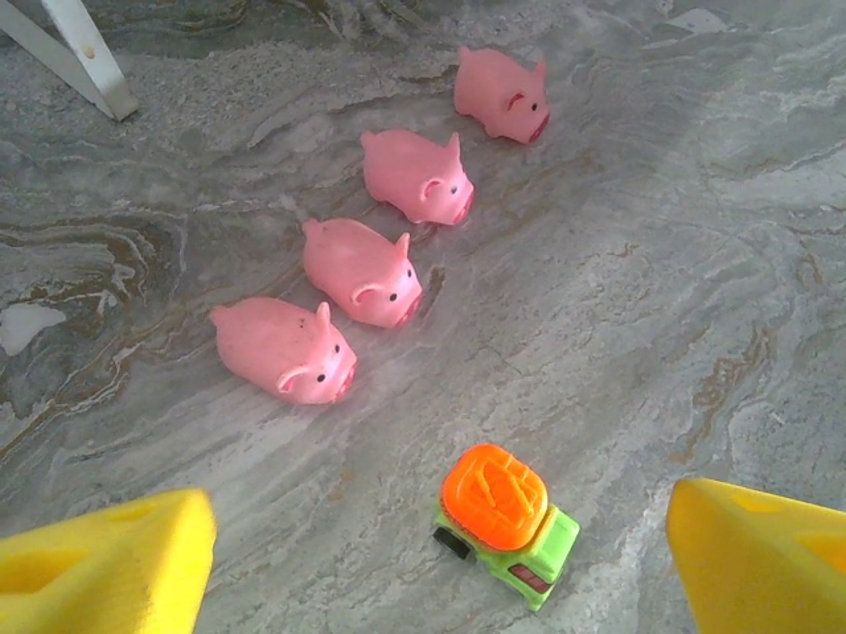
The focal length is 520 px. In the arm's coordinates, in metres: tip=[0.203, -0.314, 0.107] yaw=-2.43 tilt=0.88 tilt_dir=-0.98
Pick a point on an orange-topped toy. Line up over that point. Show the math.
Orange-topped toy: pixel (502, 518)
Spot straight below the gripper: (400, 531)
Error right in the image ≈ 0.027 m
Error up in the image ≈ 0.002 m
Image right, in the arm's axes = (cos(yaw), sin(yaw)) = (cos(-2.43), sin(-2.43)) = (-0.757, -0.653)
Image up, in the arm's axes = (-sin(yaw), cos(yaw)) = (0.653, -0.757)
Move = error right × image right + error up × image up = 0.027 × (-0.757, -0.653) + 0.002 × (0.653, -0.757) = (-0.019, -0.019) m
New position = tip + move = (0.203, -0.314) + (-0.019, -0.019) = (0.184, -0.333) m
Length of the move = √((-0.019)² + (-0.019)²) = 0.027 m
Lined up to begin with (within 0.02 m)? 0.027 ≥ 0.02, so no
